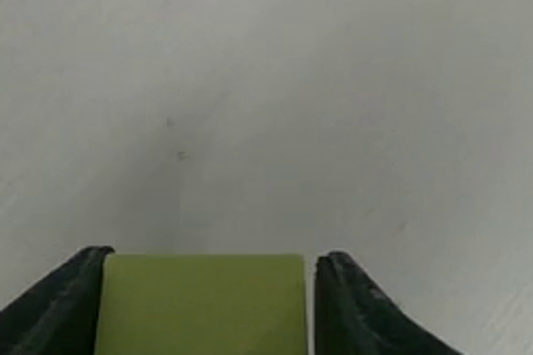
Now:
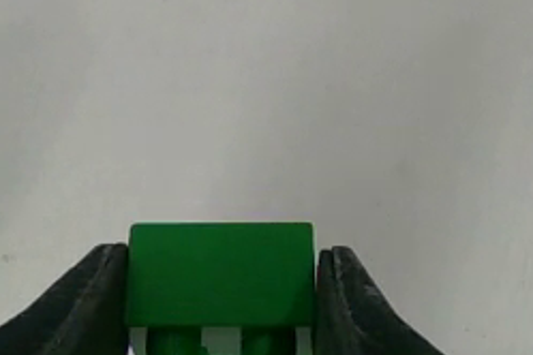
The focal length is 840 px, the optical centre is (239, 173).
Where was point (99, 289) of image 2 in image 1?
on the gripper
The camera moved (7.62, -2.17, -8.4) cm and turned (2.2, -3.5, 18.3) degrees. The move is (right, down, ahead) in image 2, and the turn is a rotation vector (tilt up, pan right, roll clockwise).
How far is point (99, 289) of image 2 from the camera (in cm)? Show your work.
Match in image 1: it moves with the camera, so can't triangulate
Depth: about 12.1 cm
